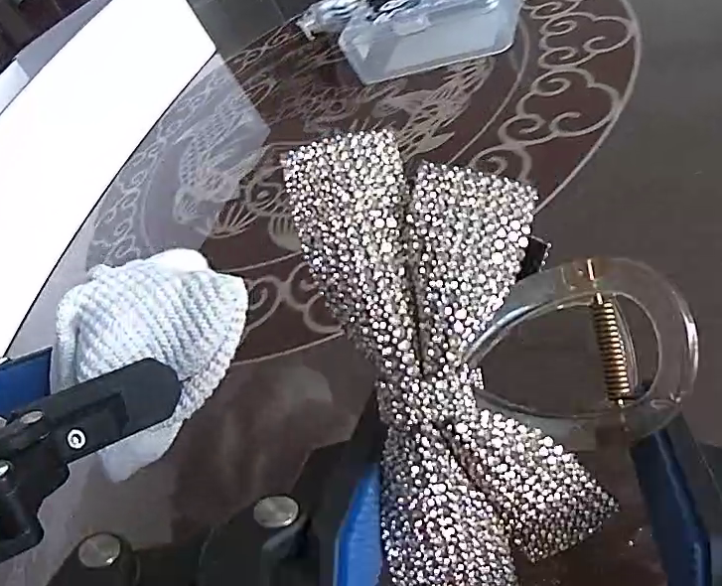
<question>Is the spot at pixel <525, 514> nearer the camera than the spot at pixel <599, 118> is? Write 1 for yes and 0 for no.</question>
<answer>1</answer>
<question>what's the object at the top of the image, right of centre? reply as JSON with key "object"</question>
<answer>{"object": "clear plastic box"}</answer>
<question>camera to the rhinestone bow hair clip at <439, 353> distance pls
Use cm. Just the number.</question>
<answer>9.2</answer>
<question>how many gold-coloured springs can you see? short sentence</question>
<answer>There is one gold-coloured spring.</answer>
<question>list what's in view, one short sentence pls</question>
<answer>There's a sparkly bow hair clip, a striped knitted cloth item, a clear plastic box, a dark table with a decorative pattern, and black and blue gripper parts.</answer>
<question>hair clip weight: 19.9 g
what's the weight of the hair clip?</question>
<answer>19.9 g</answer>
